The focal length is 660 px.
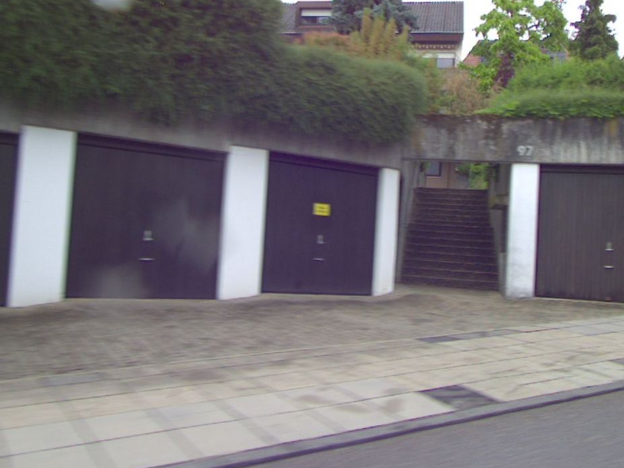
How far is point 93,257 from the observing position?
9.96m

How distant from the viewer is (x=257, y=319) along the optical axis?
8884mm

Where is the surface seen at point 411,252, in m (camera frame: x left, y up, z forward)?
(-2.26, -0.41, 15.02)

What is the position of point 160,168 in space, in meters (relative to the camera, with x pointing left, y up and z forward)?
(2.40, 1.01, 10.47)

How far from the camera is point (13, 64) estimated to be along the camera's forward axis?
8.77 m

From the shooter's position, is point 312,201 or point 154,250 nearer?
point 154,250

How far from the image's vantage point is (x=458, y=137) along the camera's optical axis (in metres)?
12.4

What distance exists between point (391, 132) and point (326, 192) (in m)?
1.60

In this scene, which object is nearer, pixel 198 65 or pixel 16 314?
pixel 16 314

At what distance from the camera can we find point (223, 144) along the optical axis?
426 inches

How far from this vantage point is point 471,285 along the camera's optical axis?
13.9 metres

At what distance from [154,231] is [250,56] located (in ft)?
10.1

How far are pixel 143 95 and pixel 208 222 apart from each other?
228cm

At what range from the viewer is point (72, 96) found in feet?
30.4

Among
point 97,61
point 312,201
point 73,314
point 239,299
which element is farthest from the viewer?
point 312,201

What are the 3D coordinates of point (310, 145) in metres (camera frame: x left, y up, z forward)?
(0.03, 1.51, 11.65)

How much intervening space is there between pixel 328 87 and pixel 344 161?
5.13 ft

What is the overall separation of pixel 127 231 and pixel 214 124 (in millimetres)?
2149

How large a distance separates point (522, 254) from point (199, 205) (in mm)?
5850

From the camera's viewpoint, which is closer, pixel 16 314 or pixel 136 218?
pixel 16 314

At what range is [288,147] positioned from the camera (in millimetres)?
11482

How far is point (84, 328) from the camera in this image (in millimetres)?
7758

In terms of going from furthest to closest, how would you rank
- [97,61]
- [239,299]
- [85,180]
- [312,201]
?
[312,201], [239,299], [85,180], [97,61]
